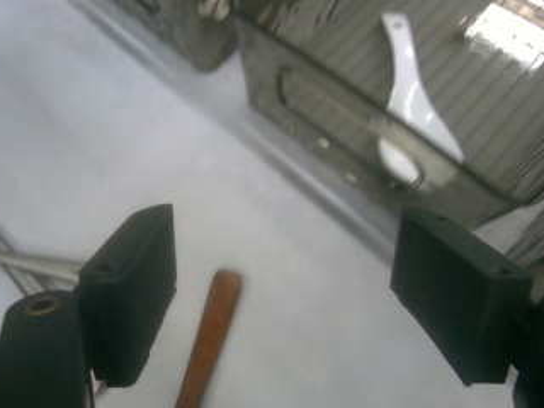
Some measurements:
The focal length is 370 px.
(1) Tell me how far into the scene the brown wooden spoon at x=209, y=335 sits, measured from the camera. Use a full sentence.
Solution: From the lens, the brown wooden spoon at x=209, y=335 is about 18.6 centimeters away.
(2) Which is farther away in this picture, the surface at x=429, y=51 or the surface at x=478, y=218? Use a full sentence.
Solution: Ranking the surface at x=429, y=51 and the surface at x=478, y=218 by depth, the farther comes out as the surface at x=429, y=51.
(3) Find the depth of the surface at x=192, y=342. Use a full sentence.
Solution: The estimated depth of the surface at x=192, y=342 from the camera is 19.1 centimeters.
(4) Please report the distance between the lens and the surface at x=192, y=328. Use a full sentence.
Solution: Along the camera's viewing axis, the surface at x=192, y=328 is 19.3 centimeters out.
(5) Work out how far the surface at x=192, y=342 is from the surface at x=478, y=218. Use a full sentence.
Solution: The surface at x=192, y=342 and the surface at x=478, y=218 are 14.7 centimeters apart.
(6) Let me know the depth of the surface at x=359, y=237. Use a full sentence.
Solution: The distance between the lens and the surface at x=359, y=237 is 20.9 centimeters.
